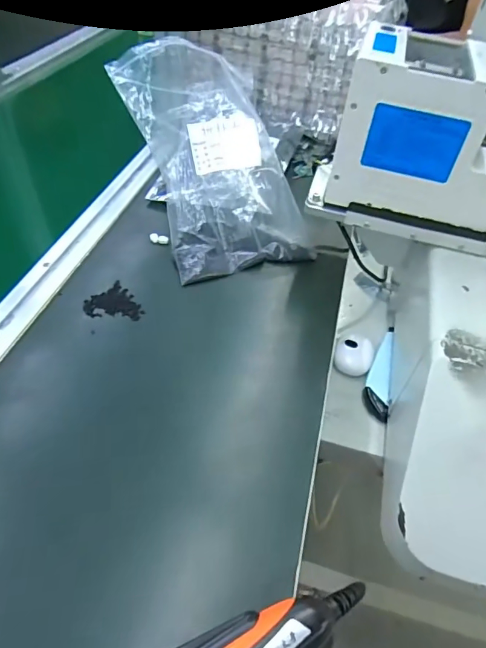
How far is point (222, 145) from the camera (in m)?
0.520
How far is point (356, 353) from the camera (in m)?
0.535
